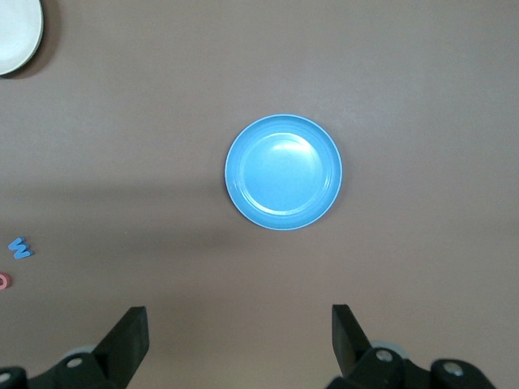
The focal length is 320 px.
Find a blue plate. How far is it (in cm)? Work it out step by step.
Location: (284, 166)
Opposite edges: (225, 172), (341, 172)
Size in pixels = 341 − 225 = 116 px
True size ≈ 19.8 cm
Distance = focal length × true size ÷ size in pixels = 320 × 19.8 ÷ 116 = 54.6 cm
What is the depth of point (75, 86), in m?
0.544
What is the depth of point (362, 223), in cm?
56.4
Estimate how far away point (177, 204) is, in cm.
57.1
